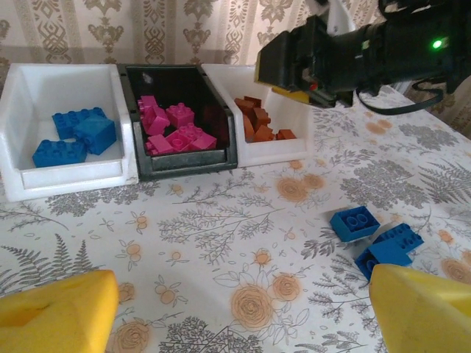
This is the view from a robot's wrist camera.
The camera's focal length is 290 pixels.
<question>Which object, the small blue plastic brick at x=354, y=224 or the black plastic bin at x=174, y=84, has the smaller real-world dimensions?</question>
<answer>The small blue plastic brick</answer>
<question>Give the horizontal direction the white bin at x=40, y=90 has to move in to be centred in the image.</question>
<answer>Right</answer>
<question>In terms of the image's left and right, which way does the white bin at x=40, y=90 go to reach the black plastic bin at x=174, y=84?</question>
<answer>Right</answer>
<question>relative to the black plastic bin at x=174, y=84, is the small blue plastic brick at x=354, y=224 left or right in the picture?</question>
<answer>Right</answer>
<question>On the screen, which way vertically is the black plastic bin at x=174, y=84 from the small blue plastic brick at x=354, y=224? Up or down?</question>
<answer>Up</answer>
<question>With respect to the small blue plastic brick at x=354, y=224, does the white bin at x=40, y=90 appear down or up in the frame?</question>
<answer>Up</answer>
